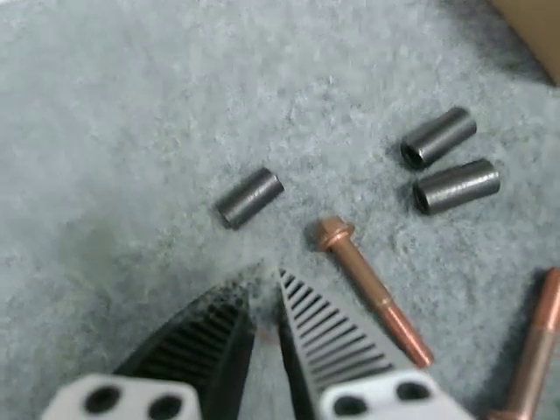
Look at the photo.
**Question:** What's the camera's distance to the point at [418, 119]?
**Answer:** The depth of the point at [418, 119] is 217 mm.

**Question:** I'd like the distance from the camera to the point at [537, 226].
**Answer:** The distance from the camera to the point at [537, 226] is 177 mm.

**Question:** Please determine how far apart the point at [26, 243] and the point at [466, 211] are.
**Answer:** The direct distance between the point at [26, 243] and the point at [466, 211] works out to 243 mm.

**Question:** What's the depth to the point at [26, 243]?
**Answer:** The camera sees the point at [26, 243] at a depth of 234 mm.

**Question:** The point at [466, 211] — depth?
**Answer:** In camera coordinates, the point at [466, 211] has a depth of 187 mm.

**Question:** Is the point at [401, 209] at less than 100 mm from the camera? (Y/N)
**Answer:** N

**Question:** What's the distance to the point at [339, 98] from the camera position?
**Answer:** The distance between the camera and the point at [339, 98] comes out to 235 mm.

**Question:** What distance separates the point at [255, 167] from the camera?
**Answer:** The z-distance from the camera to the point at [255, 167] is 222 mm.

